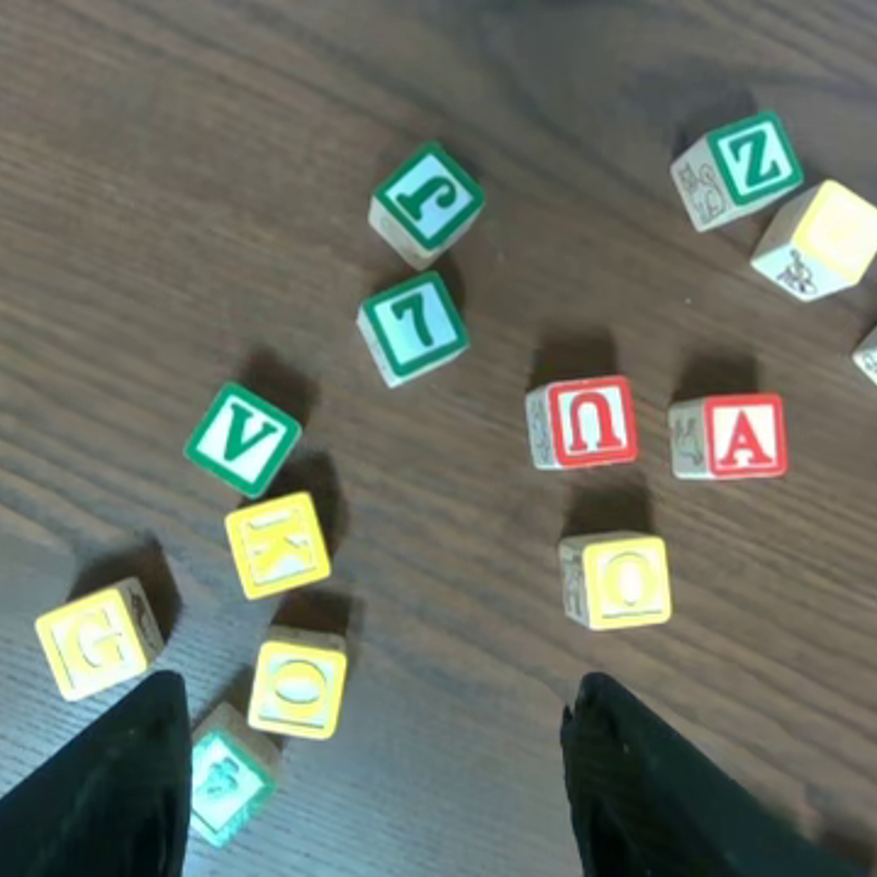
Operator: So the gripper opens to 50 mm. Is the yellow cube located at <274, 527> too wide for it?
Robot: no
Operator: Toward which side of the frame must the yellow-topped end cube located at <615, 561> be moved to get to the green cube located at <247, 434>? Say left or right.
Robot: left
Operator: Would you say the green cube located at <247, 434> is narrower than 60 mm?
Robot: yes
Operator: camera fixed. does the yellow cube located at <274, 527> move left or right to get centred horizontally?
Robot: right
